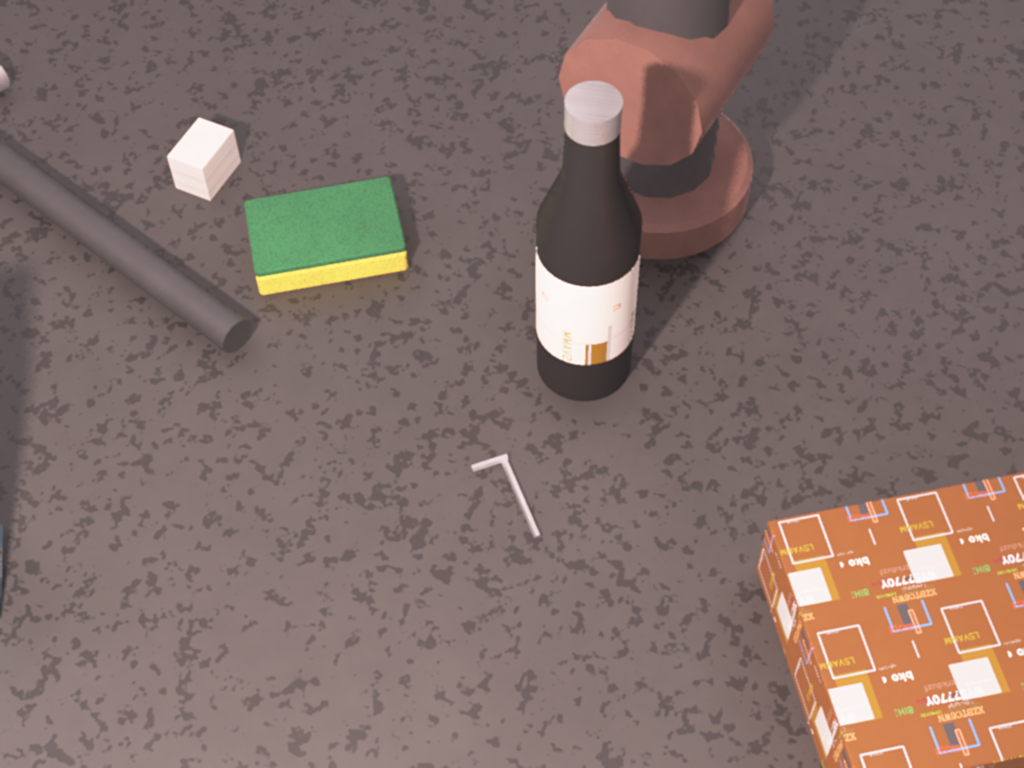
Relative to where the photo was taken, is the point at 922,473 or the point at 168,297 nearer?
the point at 922,473

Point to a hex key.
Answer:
(515,487)

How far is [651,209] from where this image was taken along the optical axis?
1.01 metres

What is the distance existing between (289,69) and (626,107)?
0.32 metres

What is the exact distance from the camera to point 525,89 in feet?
3.69

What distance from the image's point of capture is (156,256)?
1012 millimetres

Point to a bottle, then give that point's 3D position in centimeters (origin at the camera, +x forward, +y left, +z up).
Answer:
[587, 254], at (85.4, -4.2, 7.1)

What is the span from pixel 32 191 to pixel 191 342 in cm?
16.3

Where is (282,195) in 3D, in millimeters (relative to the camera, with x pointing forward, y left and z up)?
(1038, 154, 126)

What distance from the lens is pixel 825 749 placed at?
2.688 feet

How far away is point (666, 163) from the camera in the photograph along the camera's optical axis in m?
0.96

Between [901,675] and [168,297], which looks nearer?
[901,675]

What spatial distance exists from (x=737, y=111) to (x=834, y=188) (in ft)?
0.32

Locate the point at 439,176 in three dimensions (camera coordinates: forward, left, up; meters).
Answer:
(1.079, 0.050, 0.144)

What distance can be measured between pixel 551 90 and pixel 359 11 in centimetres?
16.8

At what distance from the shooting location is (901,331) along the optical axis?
997 mm

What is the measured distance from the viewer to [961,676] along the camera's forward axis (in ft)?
2.62

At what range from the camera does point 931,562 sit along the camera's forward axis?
83.7 centimetres
